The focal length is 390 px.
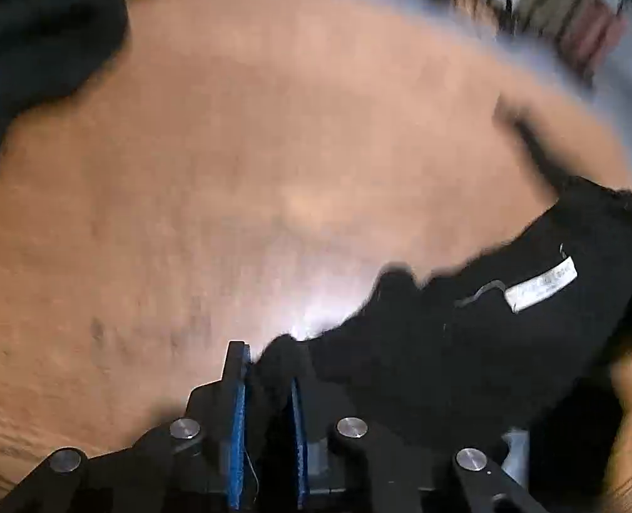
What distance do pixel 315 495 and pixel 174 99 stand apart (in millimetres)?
286

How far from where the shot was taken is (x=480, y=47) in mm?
516

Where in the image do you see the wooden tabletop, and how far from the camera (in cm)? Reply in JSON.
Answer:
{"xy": [240, 151], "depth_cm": 26.1}

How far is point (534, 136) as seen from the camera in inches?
16.96

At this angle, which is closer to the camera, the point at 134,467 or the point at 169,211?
the point at 134,467

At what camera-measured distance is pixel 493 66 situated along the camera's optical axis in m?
0.494

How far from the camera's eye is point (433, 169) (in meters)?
0.321

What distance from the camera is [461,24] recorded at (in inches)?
70.82

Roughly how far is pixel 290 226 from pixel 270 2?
1.048ft

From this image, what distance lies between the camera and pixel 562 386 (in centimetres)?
16.9

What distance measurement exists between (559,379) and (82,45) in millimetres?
409

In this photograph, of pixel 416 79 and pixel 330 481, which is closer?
pixel 330 481

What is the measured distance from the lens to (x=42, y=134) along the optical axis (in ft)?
0.715

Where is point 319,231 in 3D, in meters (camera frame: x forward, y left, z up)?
(0.250, -0.002, 0.016)

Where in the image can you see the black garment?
(478,326)

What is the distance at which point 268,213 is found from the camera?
0.244 m

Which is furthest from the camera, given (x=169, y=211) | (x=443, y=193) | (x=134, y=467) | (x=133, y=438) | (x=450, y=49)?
(x=450, y=49)

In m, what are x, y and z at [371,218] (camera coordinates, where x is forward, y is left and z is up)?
(0.270, -0.039, 0.027)

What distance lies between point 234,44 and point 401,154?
189 millimetres
